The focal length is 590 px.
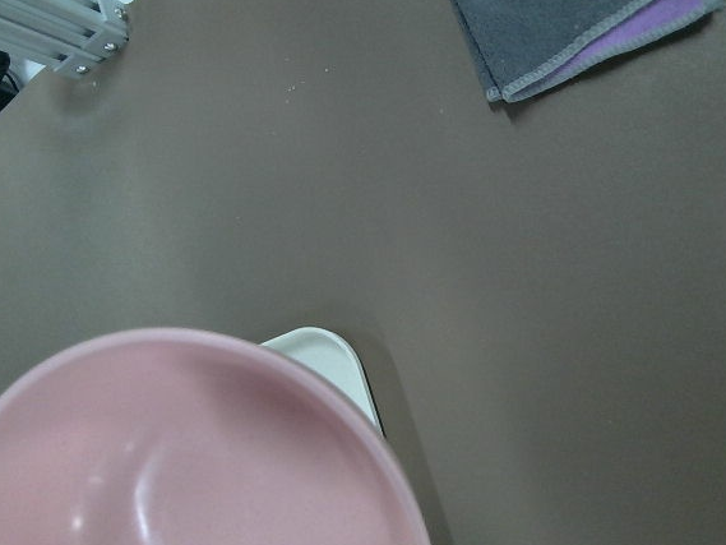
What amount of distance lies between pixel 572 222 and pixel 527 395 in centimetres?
9.3

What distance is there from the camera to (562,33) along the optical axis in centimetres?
29.5

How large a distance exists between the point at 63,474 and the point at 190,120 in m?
0.294

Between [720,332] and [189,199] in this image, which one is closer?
[720,332]

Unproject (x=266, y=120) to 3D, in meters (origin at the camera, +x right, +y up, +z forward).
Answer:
(-0.064, 0.101, 0.392)

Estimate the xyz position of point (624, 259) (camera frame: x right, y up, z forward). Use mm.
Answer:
(130, 6, 289)

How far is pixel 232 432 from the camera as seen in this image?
18.8 cm

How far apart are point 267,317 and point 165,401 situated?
0.205m

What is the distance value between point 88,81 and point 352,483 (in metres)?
0.421

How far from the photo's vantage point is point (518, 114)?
1.032 ft

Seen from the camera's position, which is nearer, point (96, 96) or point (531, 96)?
point (531, 96)

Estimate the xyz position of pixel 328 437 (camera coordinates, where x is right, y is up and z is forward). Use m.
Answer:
(-0.011, -0.051, 0.183)

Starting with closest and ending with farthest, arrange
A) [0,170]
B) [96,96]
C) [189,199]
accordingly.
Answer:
[189,199] < [96,96] < [0,170]

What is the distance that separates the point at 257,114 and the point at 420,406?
0.218 metres

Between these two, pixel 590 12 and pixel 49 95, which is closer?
pixel 590 12

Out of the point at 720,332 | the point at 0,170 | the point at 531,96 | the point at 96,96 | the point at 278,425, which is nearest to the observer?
the point at 278,425

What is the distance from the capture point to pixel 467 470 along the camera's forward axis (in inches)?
12.84

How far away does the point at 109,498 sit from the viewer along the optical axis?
0.190 metres

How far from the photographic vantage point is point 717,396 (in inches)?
10.64

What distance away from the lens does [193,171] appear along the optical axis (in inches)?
16.59

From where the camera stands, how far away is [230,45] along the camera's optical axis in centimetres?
40.6

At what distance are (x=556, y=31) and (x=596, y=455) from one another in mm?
215

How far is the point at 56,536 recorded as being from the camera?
0.185m
